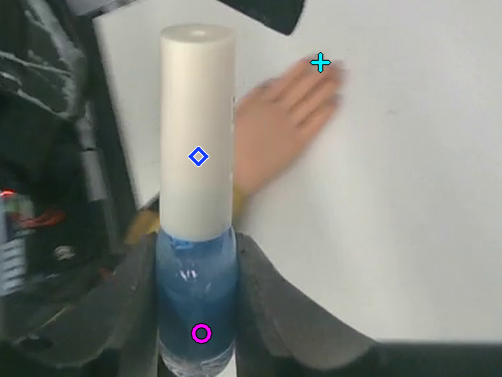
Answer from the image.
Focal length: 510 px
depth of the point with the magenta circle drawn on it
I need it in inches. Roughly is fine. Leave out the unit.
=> 5
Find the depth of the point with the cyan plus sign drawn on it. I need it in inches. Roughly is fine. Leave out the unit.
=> 22
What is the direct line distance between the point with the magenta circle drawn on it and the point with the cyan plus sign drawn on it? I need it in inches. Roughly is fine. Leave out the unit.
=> 19
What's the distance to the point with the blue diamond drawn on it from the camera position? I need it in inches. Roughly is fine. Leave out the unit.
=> 4
